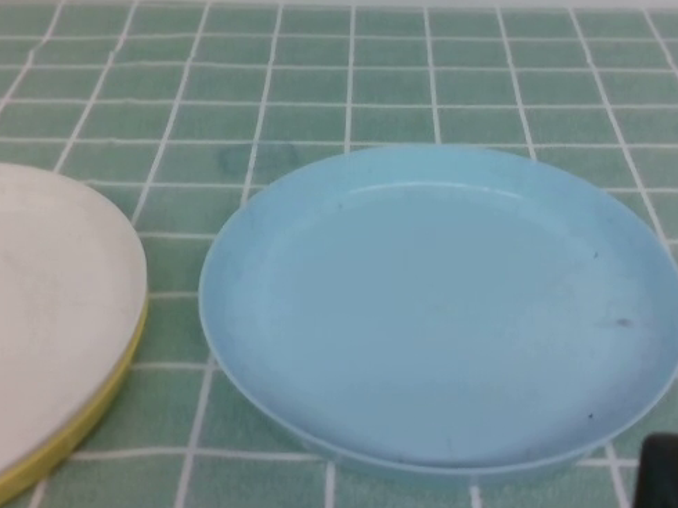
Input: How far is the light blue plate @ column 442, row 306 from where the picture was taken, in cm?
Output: 34.2 cm.
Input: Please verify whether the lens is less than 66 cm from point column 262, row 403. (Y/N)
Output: Y.
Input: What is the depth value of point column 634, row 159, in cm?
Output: 41.8 cm.
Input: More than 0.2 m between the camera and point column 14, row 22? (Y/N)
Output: Y.
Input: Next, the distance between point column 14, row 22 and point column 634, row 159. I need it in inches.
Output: 14.7 in.
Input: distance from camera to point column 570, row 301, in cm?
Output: 34.3 cm.
